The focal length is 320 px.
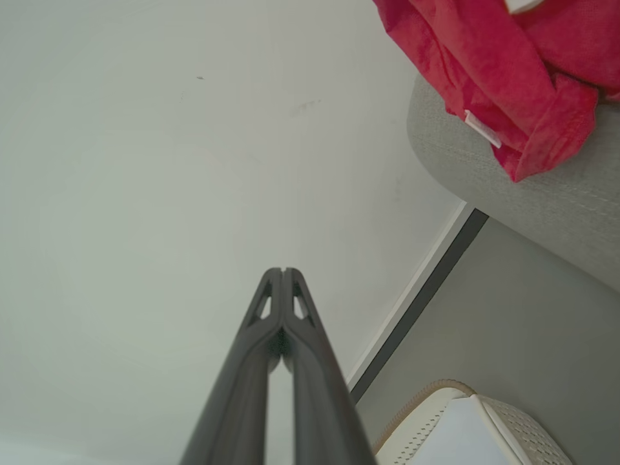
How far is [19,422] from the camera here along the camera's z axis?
0.680 metres

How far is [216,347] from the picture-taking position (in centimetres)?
68.2

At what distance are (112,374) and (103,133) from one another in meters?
0.537

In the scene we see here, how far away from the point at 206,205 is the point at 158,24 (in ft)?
0.912

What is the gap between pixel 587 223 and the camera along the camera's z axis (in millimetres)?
202

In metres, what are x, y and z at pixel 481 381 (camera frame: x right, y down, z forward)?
(0.313, 0.272, 0.567)

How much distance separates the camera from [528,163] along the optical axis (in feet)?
0.649

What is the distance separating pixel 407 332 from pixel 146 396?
2.187 ft

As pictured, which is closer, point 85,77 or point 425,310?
point 85,77

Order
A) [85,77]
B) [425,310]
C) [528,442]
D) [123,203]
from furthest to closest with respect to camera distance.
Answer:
1. [425,310]
2. [123,203]
3. [85,77]
4. [528,442]

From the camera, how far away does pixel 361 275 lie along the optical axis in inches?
26.42

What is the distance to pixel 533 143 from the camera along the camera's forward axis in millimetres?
185

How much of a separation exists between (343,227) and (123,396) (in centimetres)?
66.8

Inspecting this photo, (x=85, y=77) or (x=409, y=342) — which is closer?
(x=85, y=77)

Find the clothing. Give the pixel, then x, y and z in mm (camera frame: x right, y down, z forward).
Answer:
(507, 57), at (110, -97, 186)

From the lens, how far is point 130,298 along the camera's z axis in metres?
0.607

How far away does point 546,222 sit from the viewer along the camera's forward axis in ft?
0.791

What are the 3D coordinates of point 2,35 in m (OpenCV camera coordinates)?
(-0.449, -0.293, 0.428)
